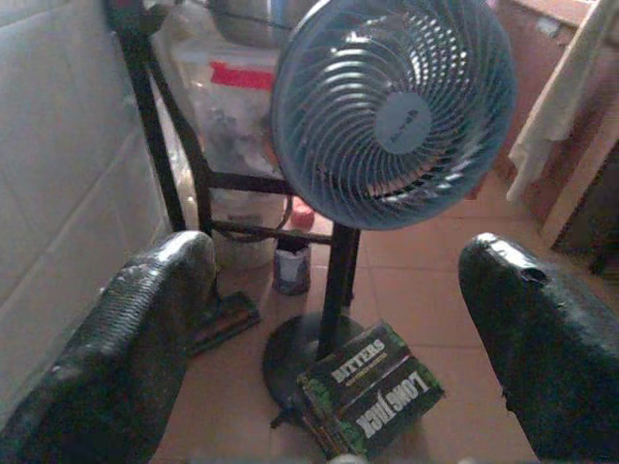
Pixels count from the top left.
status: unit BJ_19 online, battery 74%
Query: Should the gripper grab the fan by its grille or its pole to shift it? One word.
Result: Pole
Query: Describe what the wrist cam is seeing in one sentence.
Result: Two dark gripper fingers frame a standing fan on a tiled floor, with a dark printed box by its base and a container behind it.
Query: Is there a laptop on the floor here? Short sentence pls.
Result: No, there's no laptop on the floor.
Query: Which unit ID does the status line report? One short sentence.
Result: The unit ID is BJ_19.
Query: Not the pixel distance, the real one: how far is the surface at (255,291) from the surface at (81,202)?
Result: 21.8in.
Query: How far back from the lens is the shared fan at (391,111)?
Result: 14.9in.
